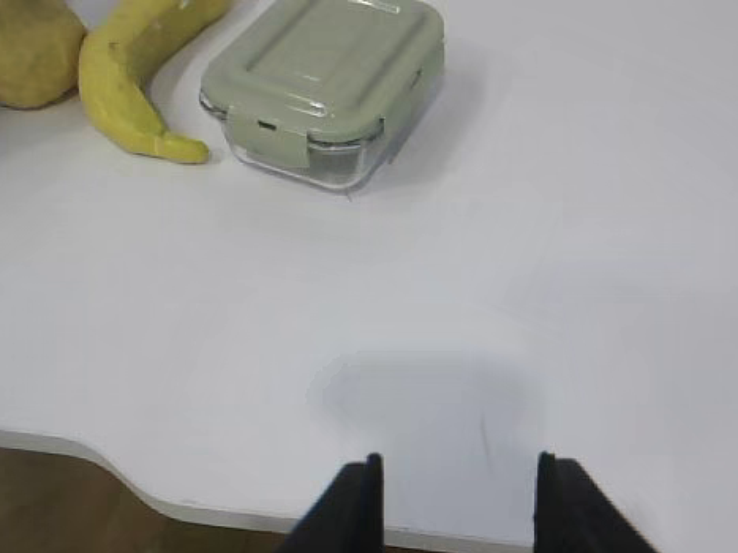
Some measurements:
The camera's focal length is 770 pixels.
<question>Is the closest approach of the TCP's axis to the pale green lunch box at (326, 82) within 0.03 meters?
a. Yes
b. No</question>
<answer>b</answer>
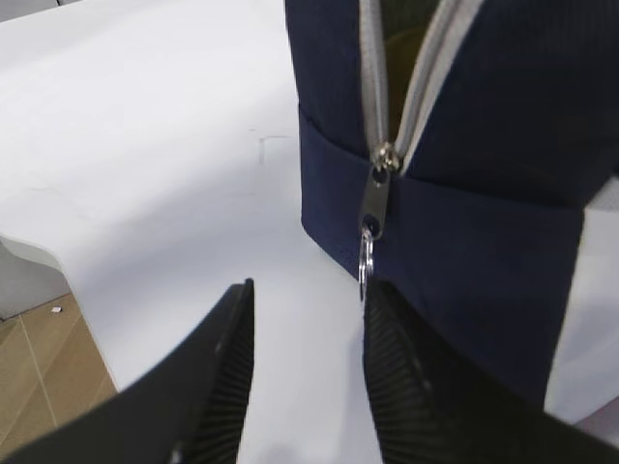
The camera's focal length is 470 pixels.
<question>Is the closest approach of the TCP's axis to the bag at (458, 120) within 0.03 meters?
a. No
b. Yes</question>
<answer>a</answer>
